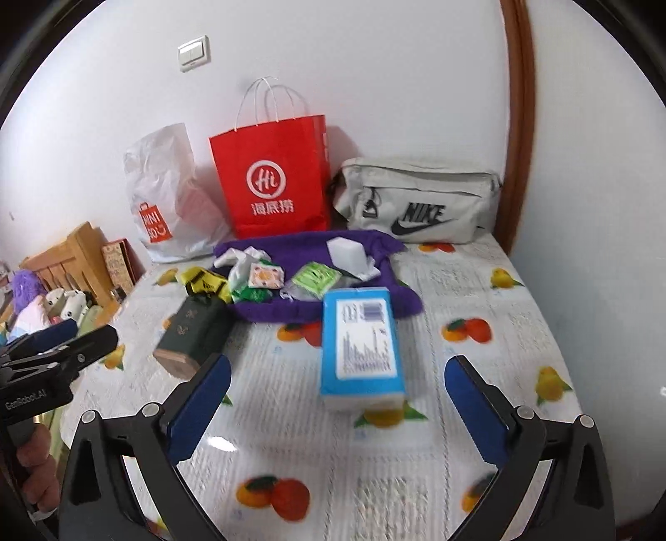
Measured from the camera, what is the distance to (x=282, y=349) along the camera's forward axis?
358 millimetres

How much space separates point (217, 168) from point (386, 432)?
573mm

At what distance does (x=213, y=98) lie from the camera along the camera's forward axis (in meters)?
0.46

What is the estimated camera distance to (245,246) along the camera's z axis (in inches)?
21.17

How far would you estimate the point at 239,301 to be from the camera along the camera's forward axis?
0.40 metres

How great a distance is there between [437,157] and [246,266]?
0.52 metres

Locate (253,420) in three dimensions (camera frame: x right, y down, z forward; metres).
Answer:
(-0.105, 0.170, 0.272)

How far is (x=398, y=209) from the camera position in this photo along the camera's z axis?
494 mm

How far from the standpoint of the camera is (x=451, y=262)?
48.8cm

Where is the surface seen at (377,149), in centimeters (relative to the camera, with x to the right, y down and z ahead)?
(9.4, -32.4, 55.7)

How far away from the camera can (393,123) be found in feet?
1.68

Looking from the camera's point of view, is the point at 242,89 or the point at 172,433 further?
the point at 242,89

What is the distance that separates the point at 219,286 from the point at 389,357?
0.32 m

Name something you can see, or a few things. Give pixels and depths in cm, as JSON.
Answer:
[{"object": "blue tissue pack", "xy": [360, 341], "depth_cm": 29.0}]

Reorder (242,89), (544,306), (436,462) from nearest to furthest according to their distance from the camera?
(436,462), (242,89), (544,306)

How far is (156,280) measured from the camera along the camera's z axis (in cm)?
51.7

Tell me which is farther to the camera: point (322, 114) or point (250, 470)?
point (322, 114)

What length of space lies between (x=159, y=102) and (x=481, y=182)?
0.85 meters
